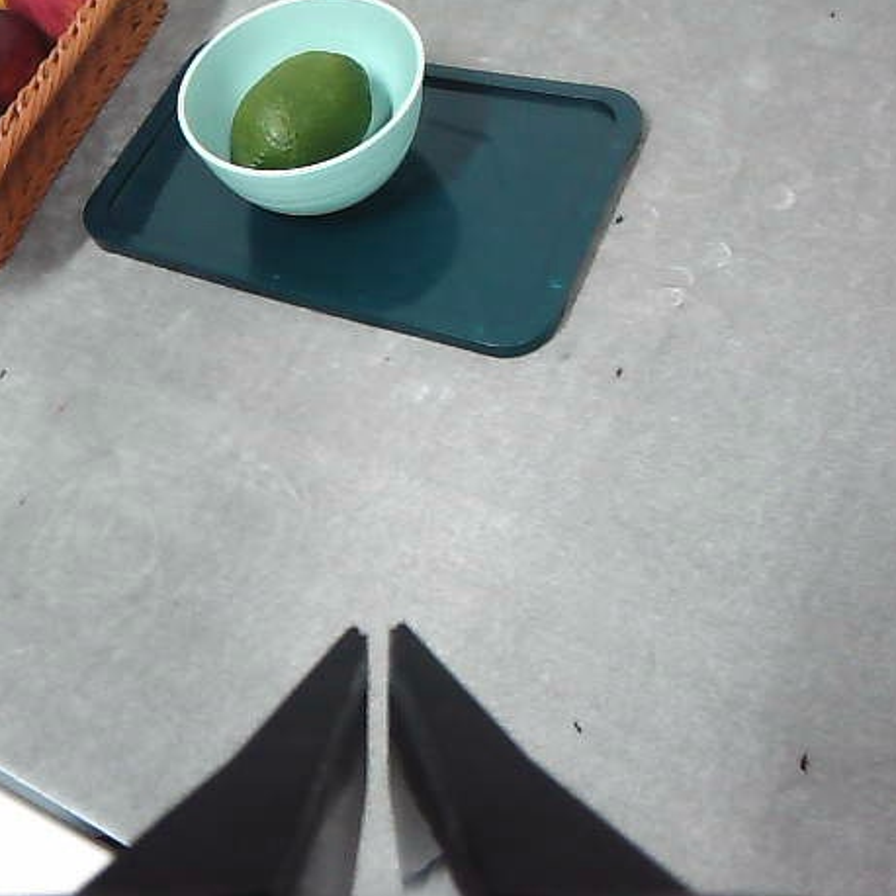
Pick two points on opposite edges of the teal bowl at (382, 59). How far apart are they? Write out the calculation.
True size ≈ 11.3 cm
Edge pixels: (179, 104), (421, 104)
Size in pixels = 421 - 179 = 242 px
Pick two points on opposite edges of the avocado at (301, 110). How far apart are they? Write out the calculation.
True size ≈ 6.4 cm
Edge pixels: (237, 110), (370, 110)
Size in pixels = 370 - 237 = 133 px
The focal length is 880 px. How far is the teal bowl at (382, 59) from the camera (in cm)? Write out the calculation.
Depth = focal length · true size / size in pixels = 880 · 11.3 / 242 = 41.1 cm
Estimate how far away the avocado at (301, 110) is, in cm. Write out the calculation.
Depth = focal length · true size / size in pixels = 880 · 6.4 / 133 = 42.3 cm
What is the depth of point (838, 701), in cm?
30.4
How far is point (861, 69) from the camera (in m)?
0.432
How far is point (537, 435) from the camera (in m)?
0.373
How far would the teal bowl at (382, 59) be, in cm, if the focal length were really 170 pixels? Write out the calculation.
Depth = focal length · true size / size in pixels = 170 · 11.3 / 242 = 7.9 cm
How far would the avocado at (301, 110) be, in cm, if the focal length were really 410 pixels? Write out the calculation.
Depth = focal length · true size / size in pixels = 410 · 6.4 / 133 = 19.7 cm
